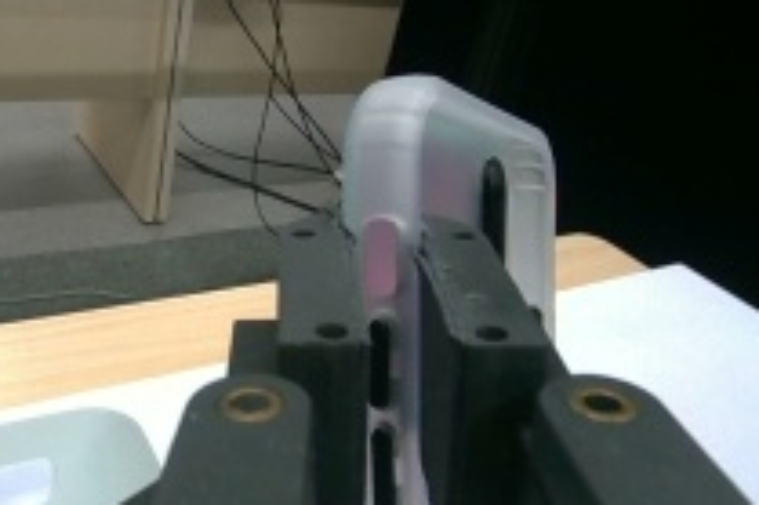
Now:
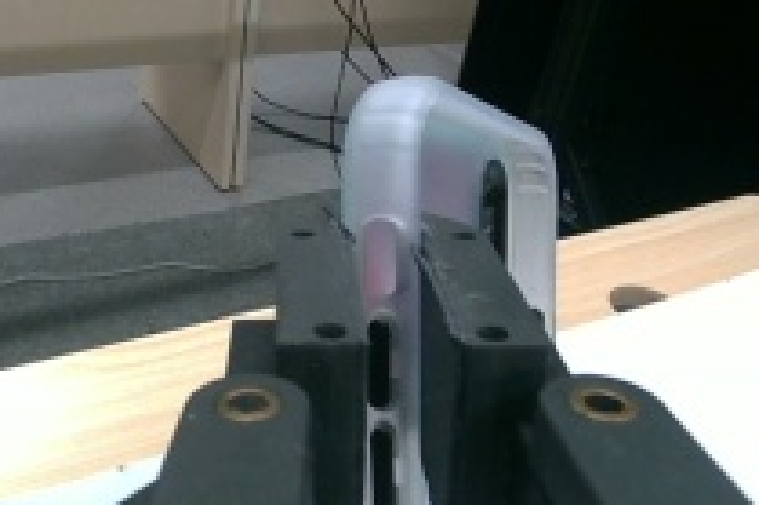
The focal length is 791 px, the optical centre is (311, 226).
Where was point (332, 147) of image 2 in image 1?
[254, 186]
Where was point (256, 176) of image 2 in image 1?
[179, 211]
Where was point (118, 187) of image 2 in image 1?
[43, 215]
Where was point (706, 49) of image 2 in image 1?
[587, 110]
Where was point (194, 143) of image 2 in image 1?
[121, 177]
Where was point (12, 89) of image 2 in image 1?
out of view
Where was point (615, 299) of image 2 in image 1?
hidden
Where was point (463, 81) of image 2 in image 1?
hidden
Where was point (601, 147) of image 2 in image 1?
hidden
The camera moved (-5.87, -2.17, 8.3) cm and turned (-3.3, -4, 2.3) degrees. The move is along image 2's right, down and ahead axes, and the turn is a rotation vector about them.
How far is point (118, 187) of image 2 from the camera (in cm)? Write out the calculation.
Match in image 1: (43, 215)
Lens distortion: small
Corrected for the turn = (43, 215) rotated by (3.3, 4, -2.3) degrees = (102, 180)
Parallax in x = 102 - 118 = -16 px
Pixels from centre = 102 - 311 = -209 px
Depth = (focal length * move right - pixels from centre * move ahead) / parallax = (791 * (-5.87) - (-209) * 8.3) / (-16) = (-4643.17 - (-1734.7)) / (-16) = -2908.47 / (-16) = 181.8 cm
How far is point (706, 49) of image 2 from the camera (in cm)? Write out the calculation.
Match in image 1: (587, 110)
Lens distortion: small
Corrected for the turn = (587, 110) rotated by (3.3, 4, -2.3) degrees = (648, 47)
Parallax in x = 648 - 706 = -58 px
Pixels from centre = 648 - 311 = 337 px
Depth = (focal length * move right - pixels from centre * move ahead) / parallax = (791 * (-5.87) - 337 * 8.3) / (-58) = (-4643.17 - 2797.1) / (-58) = -7440.27 / (-58) = 128.3 cm
